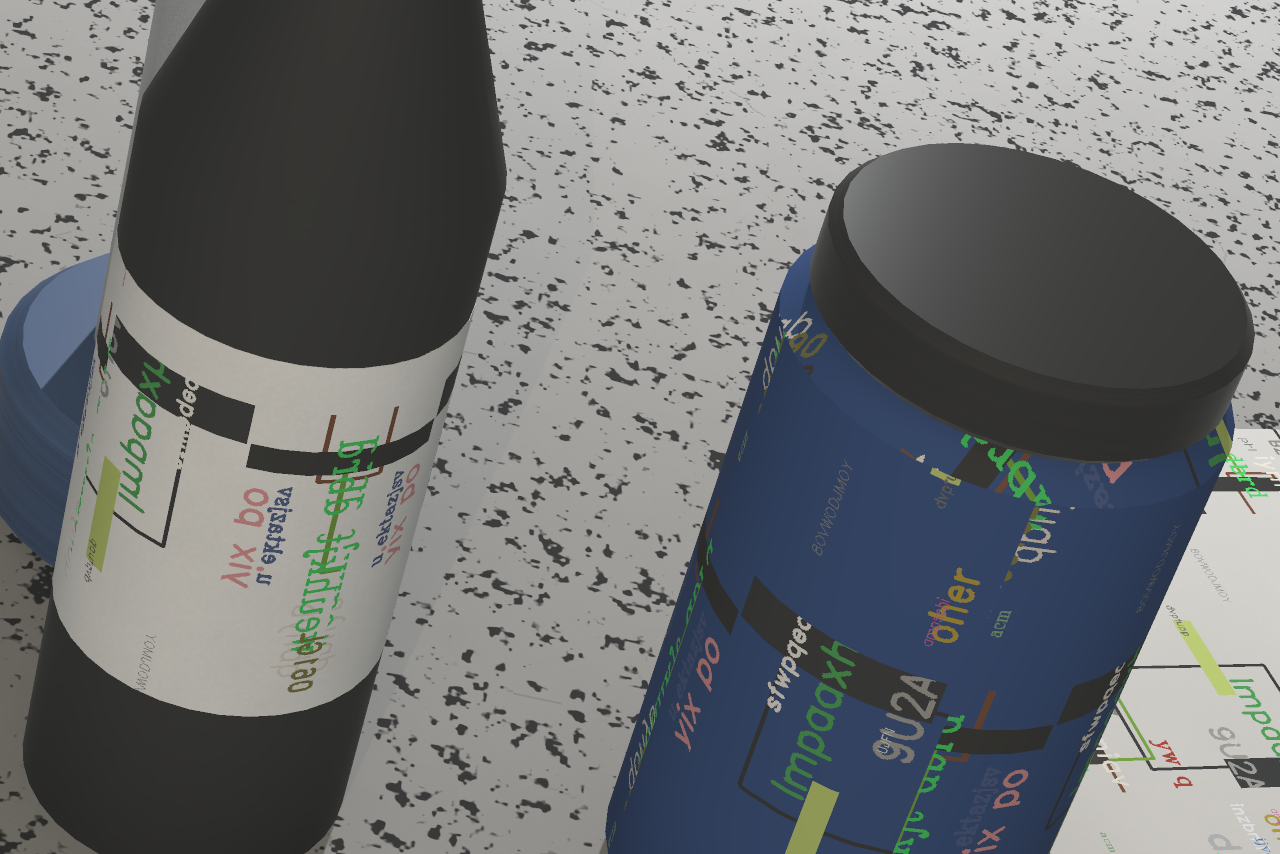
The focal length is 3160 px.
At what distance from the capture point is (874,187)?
0.523 meters

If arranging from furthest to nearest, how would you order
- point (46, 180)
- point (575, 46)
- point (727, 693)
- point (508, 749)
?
point (575, 46) → point (46, 180) → point (508, 749) → point (727, 693)

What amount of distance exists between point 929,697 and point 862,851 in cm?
3.6

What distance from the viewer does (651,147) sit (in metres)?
0.811

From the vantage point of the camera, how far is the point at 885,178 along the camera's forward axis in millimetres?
527

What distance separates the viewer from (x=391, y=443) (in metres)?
0.517

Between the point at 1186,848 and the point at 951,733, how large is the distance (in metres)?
0.100

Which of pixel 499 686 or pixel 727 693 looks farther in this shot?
pixel 499 686

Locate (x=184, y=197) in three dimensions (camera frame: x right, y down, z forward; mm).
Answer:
(-70, -35, 489)

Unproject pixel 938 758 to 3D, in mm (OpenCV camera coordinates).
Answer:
(50, 55, 529)

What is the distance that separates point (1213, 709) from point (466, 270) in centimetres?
21.5

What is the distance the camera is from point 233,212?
485 mm

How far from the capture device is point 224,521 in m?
0.516

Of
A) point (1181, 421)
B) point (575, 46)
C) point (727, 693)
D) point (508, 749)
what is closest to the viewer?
point (1181, 421)

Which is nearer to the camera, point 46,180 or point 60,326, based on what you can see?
point 60,326

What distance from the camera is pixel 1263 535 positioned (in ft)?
2.290

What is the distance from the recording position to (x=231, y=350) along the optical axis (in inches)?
19.59

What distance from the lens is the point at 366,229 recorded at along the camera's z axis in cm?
48.6

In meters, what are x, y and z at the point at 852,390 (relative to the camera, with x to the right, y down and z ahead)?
(0.034, -0.006, 0.505)

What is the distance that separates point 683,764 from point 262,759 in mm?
74

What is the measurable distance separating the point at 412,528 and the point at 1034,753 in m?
0.113

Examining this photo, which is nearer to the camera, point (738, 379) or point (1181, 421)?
point (1181, 421)

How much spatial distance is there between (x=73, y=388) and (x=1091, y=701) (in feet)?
0.683
